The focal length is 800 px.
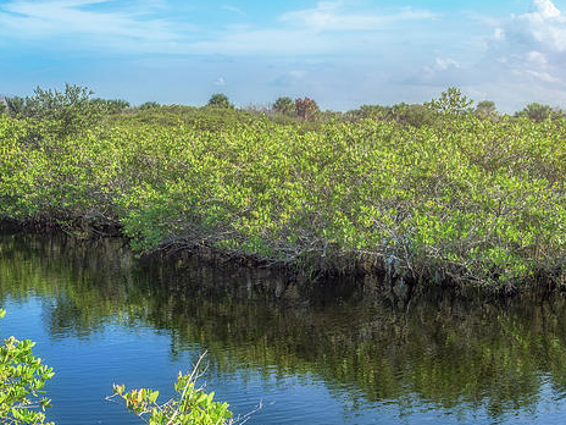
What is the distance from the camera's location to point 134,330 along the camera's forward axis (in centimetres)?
2197

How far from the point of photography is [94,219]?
39.5 metres

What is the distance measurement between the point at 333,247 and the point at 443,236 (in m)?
5.46

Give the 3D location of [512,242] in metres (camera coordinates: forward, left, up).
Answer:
(23.88, -6.99, -0.89)

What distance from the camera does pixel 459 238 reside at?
22.9 metres

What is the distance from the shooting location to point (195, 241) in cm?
3122

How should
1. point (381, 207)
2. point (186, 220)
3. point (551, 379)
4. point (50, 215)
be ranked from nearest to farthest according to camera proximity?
point (551, 379), point (381, 207), point (186, 220), point (50, 215)

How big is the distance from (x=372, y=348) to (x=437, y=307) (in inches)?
180

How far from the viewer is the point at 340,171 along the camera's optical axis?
27467mm

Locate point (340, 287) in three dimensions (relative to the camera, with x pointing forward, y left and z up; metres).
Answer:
(26.56, -1.93, -2.49)

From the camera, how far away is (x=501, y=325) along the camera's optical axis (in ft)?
69.6

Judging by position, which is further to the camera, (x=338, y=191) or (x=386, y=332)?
(x=338, y=191)

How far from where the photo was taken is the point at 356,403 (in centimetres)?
1570

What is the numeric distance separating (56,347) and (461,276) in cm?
1194

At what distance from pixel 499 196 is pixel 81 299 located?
1355 centimetres

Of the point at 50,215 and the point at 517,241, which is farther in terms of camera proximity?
the point at 50,215

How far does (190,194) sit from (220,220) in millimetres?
1642

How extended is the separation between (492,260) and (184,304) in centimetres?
941

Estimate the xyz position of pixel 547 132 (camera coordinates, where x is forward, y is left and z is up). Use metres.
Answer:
(29.15, -9.76, 2.98)

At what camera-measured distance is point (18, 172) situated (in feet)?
133

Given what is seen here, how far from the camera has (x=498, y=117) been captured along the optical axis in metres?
32.5

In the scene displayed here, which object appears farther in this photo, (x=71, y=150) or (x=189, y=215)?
(x=71, y=150)

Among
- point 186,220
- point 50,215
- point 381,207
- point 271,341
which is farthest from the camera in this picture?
point 50,215
